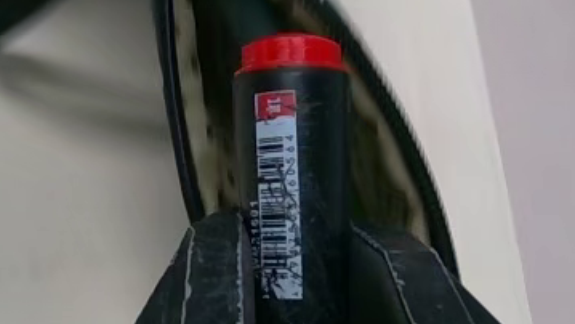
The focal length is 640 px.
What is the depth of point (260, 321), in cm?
9.0
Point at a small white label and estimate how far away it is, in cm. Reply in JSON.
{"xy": [277, 210], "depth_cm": 9.1}
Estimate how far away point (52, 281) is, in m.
0.170
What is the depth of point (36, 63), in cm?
18.3
